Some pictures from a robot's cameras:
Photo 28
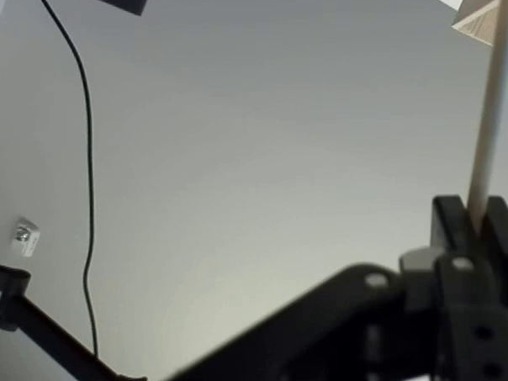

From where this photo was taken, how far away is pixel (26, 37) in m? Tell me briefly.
Along the camera's viewing axis, pixel (26, 37) is 3.22m out.

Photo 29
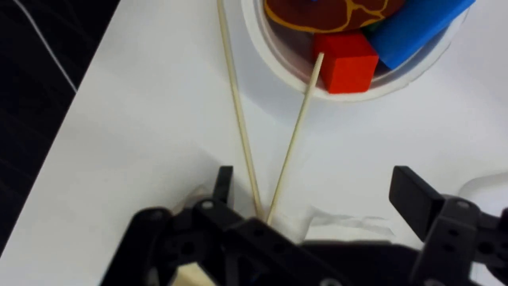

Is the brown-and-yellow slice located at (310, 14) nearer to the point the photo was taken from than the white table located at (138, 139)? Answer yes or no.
Yes

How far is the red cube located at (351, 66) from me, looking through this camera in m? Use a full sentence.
The range from the camera to the red cube located at (351, 66) is 0.22m.

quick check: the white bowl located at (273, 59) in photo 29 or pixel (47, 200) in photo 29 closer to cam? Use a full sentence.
The white bowl located at (273, 59) in photo 29 and pixel (47, 200) in photo 29 differ in depth, and the closer of them is the white bowl located at (273, 59) in photo 29.

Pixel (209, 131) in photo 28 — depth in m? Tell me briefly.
From the lens, pixel (209, 131) in photo 28 is about 2.93m away.

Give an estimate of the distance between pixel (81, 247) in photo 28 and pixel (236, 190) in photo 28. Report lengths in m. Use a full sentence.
The vector from pixel (81, 247) in photo 28 to pixel (236, 190) in photo 28 has a length of 0.84m.

